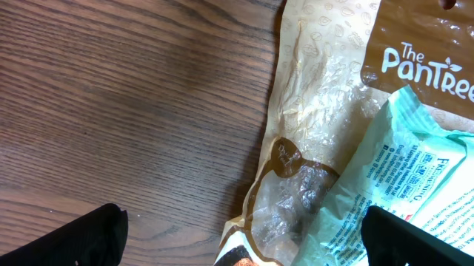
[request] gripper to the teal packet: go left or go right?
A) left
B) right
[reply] B)
